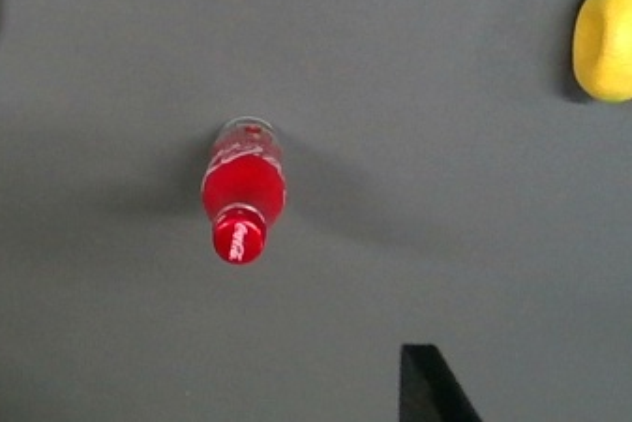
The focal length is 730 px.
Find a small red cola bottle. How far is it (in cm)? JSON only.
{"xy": [242, 180], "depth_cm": 42.5}
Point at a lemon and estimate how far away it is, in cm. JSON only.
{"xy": [617, 25], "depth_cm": 48.2}
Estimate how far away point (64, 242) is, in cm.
58.8
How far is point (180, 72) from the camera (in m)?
0.55
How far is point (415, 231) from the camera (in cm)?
56.8
